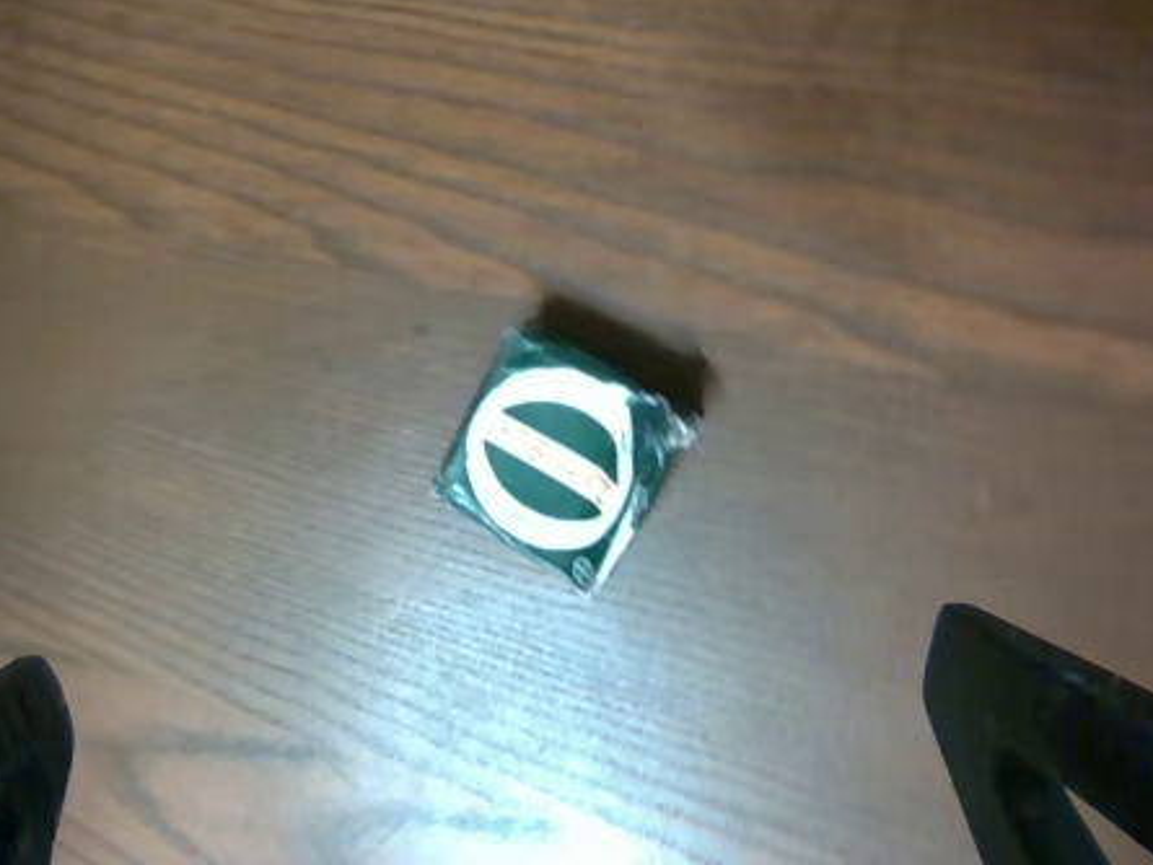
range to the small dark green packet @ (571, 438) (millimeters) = 254
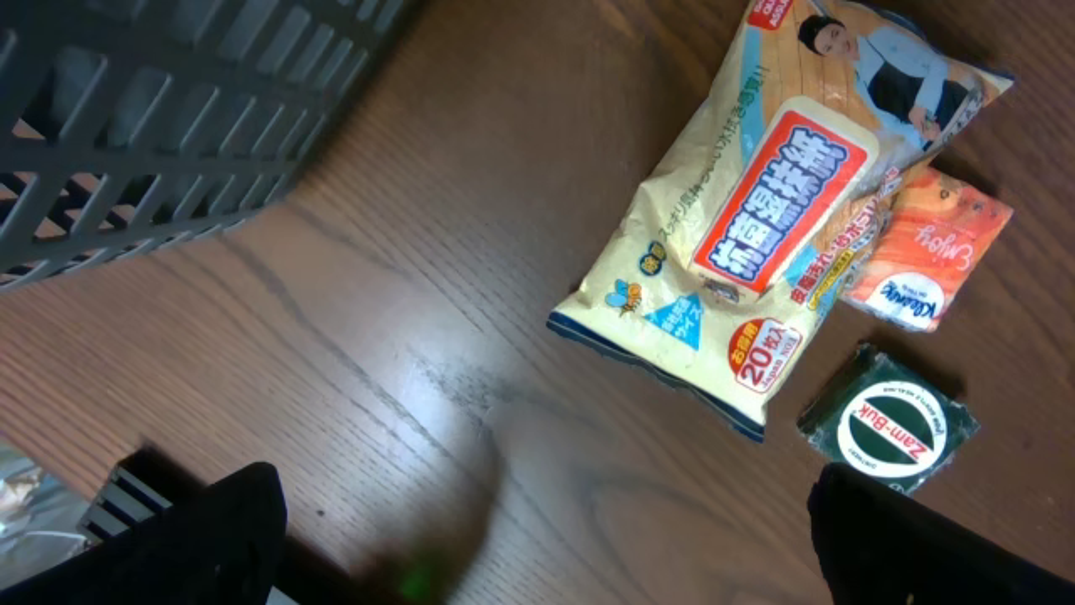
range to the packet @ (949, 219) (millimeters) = 264
